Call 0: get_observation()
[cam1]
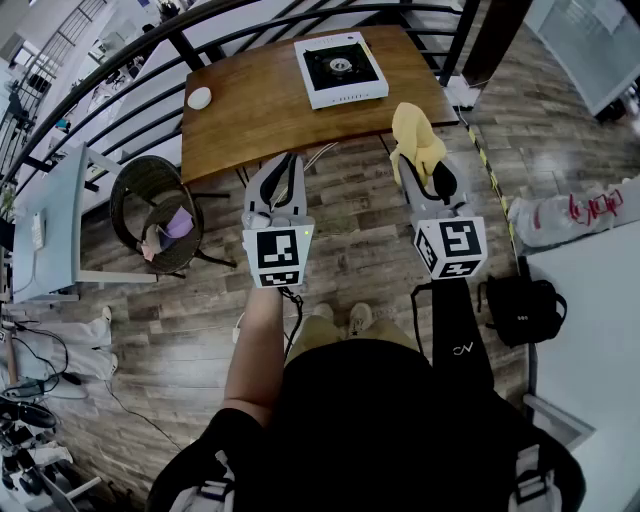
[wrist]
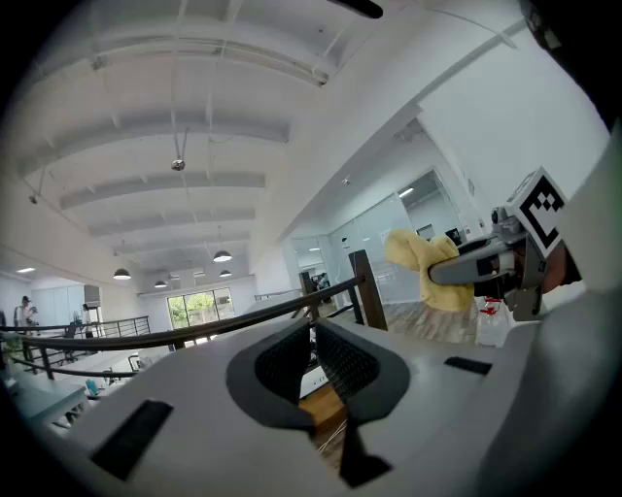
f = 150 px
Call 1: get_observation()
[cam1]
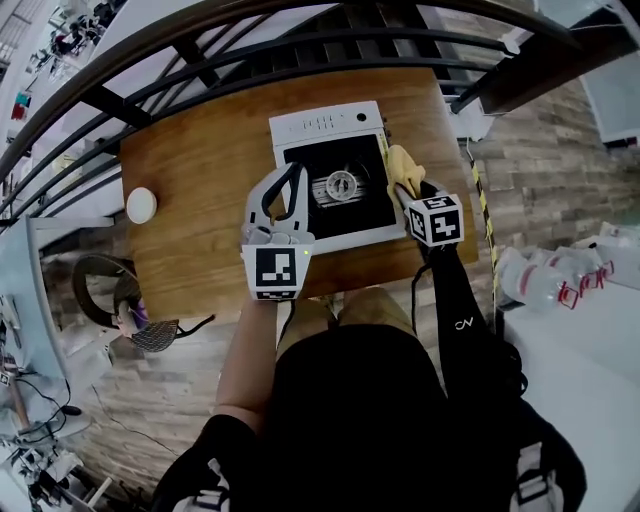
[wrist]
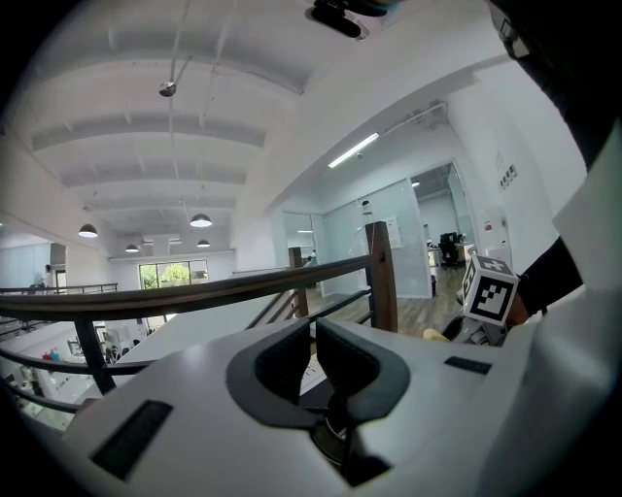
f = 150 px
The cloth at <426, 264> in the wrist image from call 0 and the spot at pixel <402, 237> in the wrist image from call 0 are 0.05 m apart.
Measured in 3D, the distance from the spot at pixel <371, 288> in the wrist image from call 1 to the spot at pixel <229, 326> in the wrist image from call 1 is 1.71 m.
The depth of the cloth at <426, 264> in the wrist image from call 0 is 0.17 m.
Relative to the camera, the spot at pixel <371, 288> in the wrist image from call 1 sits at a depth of 0.93 m.
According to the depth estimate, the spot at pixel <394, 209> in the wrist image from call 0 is 2.91 m from the camera.
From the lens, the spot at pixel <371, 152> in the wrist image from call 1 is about 2.87 m away.
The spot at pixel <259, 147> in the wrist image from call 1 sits 2.70 m from the camera.
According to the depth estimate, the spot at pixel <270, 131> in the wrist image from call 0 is 2.13 m from the camera.
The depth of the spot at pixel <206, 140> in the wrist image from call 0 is 1.70 m.
